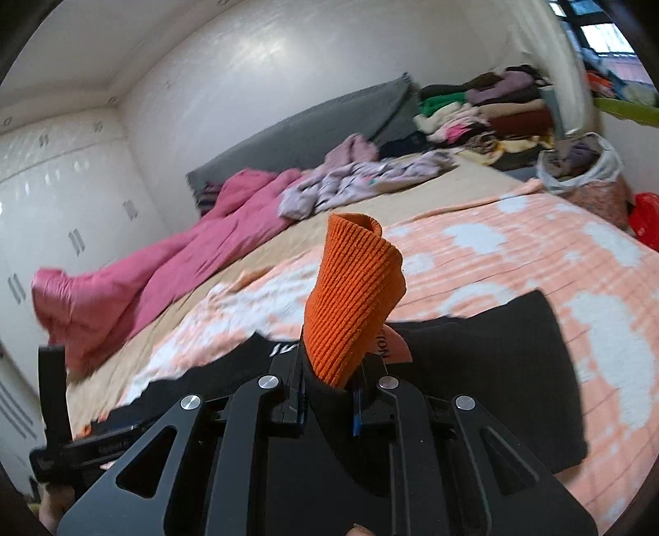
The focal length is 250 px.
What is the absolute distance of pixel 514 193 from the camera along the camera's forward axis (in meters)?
0.463

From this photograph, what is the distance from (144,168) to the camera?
7.234 ft

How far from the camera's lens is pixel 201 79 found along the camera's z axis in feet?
5.727

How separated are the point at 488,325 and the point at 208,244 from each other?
0.975 meters

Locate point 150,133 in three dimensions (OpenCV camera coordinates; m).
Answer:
(-1.999, -1.548, 2.007)

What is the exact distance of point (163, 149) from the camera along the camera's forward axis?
2099 millimetres

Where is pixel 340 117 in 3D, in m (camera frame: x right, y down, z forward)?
(0.096, -1.194, 1.715)

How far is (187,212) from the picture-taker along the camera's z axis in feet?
7.930

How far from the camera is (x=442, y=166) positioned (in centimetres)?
81.5

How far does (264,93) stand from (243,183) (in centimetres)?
96.7

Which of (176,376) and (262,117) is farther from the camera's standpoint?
(262,117)

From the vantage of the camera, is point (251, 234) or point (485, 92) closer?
point (251, 234)

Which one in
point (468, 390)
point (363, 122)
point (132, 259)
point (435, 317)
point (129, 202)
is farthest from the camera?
point (129, 202)

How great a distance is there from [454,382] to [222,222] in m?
1.053

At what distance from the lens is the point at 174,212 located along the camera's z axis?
2.439 m

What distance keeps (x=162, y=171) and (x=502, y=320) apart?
10.060ft

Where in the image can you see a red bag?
[647,219]

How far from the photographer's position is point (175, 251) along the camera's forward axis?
103.2 centimetres
